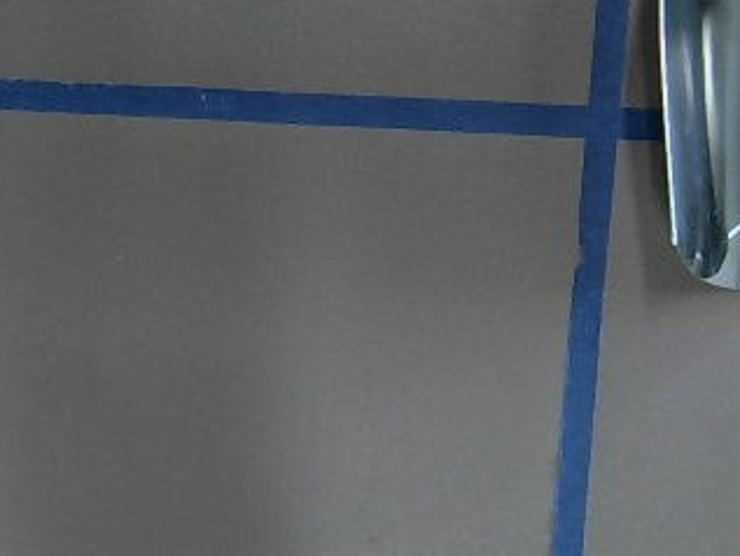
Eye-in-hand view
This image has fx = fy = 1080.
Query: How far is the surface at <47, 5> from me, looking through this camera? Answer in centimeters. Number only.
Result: 34.5
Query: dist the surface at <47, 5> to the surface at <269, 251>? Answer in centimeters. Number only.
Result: 10.7
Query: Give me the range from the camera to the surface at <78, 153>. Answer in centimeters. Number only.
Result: 34.6
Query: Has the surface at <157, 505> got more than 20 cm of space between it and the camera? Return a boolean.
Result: True
